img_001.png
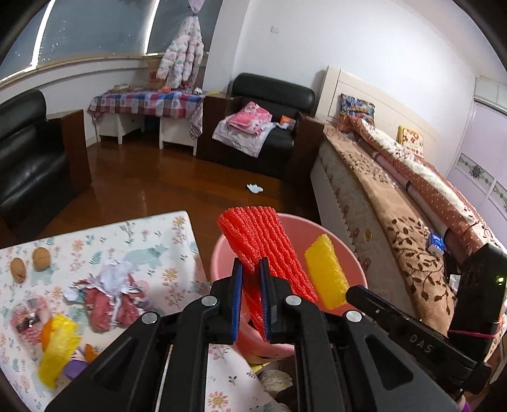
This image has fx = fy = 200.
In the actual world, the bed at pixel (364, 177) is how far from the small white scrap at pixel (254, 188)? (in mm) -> Close to 798 mm.
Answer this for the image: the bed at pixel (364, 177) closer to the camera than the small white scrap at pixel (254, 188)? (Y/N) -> Y.
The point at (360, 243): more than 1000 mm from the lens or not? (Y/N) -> N.
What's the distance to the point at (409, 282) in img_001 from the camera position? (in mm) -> Approximately 328 mm.
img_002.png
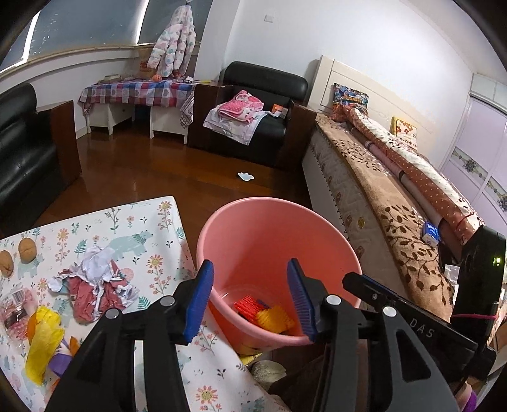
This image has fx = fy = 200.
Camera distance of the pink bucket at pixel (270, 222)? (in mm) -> Looks like 329 mm.
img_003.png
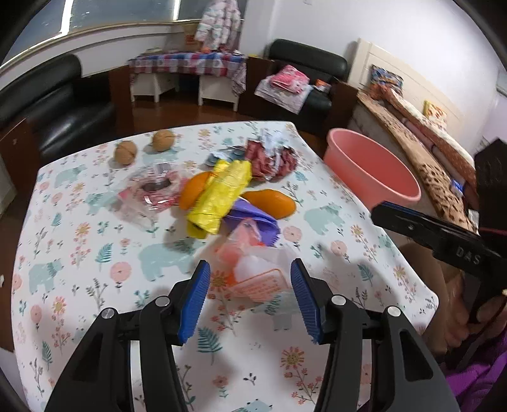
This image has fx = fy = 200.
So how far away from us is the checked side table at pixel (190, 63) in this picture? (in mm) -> Its depth is about 1250 mm.
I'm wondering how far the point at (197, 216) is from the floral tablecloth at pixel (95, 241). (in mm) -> About 125 mm apart.
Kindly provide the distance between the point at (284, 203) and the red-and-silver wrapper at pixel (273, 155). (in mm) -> Just about 77 mm.
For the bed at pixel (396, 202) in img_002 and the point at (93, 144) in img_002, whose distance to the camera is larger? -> That's the point at (93, 144) in img_002.
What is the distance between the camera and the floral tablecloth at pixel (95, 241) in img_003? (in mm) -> Close to 158 mm.
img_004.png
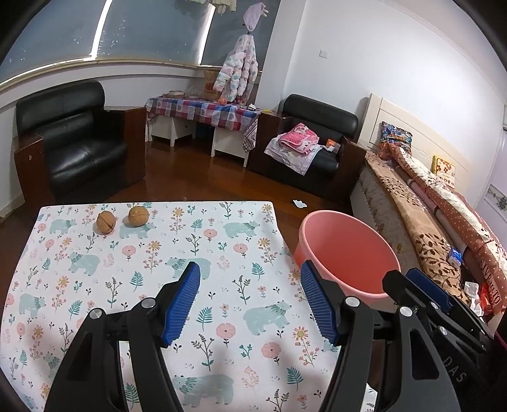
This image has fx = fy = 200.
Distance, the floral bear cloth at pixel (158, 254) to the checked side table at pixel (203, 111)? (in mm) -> Best guess: 1689 mm.
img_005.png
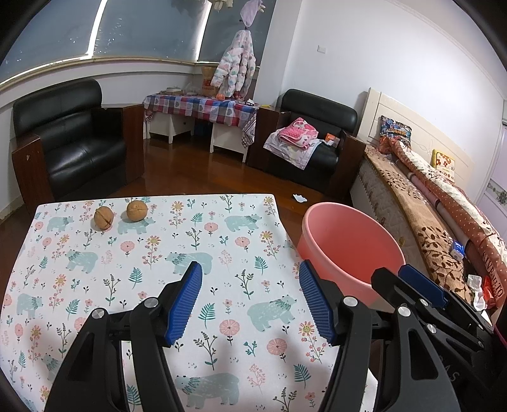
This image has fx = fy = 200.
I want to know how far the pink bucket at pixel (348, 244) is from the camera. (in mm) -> It's roughly 417 mm from the lens.
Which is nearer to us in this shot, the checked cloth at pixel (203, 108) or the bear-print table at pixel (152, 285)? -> Going with the bear-print table.
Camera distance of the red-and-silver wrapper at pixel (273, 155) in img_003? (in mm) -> 252 mm or so.
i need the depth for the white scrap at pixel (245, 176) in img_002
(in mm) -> 1343 mm from the camera.
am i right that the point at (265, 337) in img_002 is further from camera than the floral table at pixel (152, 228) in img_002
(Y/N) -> N.
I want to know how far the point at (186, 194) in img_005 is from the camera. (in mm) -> Maybe 1239 mm.
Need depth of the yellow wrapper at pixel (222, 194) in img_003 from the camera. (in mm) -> 173 mm from the camera.
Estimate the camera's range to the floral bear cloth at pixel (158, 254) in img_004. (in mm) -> 265 mm or so.
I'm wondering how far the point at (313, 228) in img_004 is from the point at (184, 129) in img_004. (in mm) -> It's about 2098 mm.
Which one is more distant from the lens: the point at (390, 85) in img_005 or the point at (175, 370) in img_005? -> The point at (390, 85) in img_005 is the more distant one.
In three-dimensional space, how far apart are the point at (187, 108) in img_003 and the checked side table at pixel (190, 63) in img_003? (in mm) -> I get 440 mm.
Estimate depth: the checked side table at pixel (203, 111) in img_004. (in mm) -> 1582 mm.
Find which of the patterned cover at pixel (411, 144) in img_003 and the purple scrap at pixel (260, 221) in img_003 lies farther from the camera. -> The farther one is the patterned cover.
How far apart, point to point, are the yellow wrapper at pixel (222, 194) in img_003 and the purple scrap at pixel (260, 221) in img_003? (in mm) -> Close to 43 mm.
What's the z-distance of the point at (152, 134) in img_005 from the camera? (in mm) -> The depth is 1942 mm.
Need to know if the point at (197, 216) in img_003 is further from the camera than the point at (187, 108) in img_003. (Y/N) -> N.
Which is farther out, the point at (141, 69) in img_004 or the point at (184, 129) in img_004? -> I think the point at (184, 129) in img_004.
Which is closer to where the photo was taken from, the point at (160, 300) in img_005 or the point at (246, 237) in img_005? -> Pretty sure it's the point at (160, 300) in img_005.
